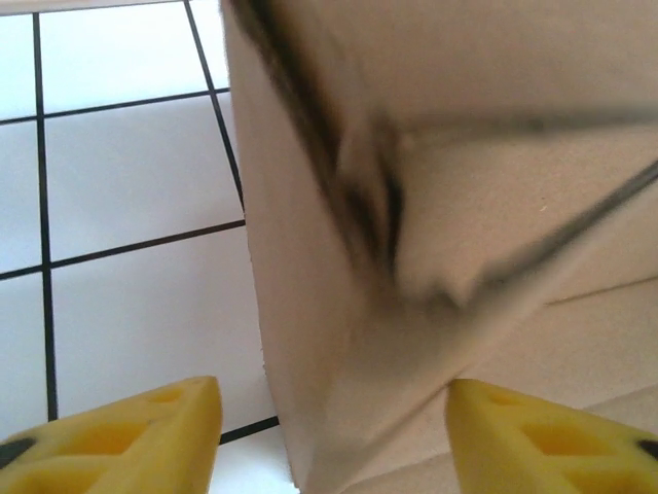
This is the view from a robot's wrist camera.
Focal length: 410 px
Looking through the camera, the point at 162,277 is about 19.8 cm away.
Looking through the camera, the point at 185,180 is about 22.5 cm away.
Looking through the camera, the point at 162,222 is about 21.1 cm away.
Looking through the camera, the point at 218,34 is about 28.6 cm away.
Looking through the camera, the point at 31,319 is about 18.1 cm away.
